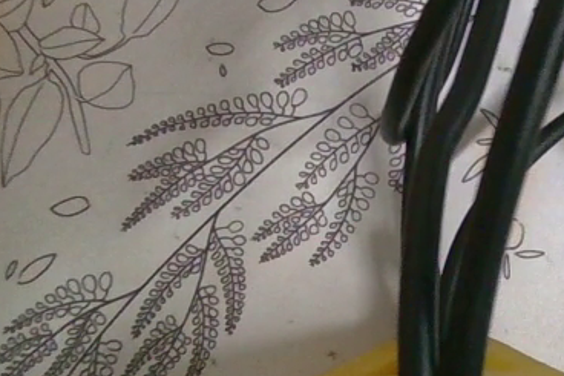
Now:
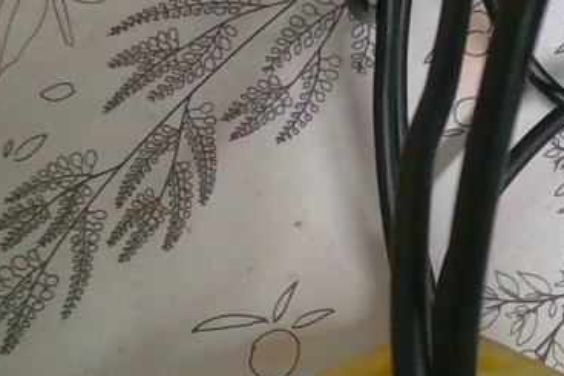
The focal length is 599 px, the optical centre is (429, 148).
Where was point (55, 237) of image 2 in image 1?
[62, 371]
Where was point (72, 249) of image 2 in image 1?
out of view
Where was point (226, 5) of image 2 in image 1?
[257, 115]
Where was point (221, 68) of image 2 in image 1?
[252, 183]
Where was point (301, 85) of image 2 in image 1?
[336, 203]
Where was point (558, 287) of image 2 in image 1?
out of view
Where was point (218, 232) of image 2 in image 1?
[246, 364]
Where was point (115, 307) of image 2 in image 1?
out of view
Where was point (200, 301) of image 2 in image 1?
out of view
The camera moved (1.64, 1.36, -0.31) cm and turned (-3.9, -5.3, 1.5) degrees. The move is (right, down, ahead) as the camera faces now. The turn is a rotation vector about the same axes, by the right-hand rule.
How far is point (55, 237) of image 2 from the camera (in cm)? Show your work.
Match in image 1: (62, 371)
Lens distortion: small
With the camera's turn undone = (62, 371) rotated by (3.9, 5.3, -1.5) degrees = (146, 324)
Disparity in x = 146 - 55 = 91 px
Pixels from centre = 146 - 429 = -283 px
Depth = (focal length * move right - pixels from centre * move ahead) / disparity = (599 * 1.64 - (-283) * (-0.31)) / 91 = (982.36 - 87.73) / 91 = 894.63 / 91 = 9.8 cm
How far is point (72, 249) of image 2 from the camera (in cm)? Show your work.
Match in image 1: out of view, so can't triangulate
Depth ~ 9.8 cm
